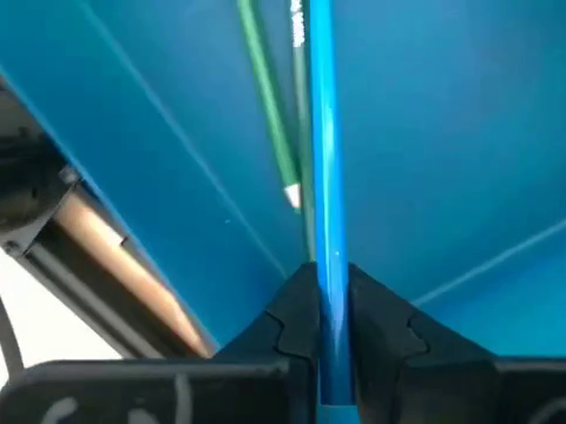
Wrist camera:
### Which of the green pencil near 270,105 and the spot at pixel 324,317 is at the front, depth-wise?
the spot at pixel 324,317

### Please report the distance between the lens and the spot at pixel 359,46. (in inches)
6.3 inches

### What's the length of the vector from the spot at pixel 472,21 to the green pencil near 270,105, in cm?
8.9 centimeters

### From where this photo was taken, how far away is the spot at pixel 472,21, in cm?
15.0 centimeters

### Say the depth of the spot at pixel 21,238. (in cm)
18.6 centimeters

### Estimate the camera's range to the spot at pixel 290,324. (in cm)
6.9 centimeters

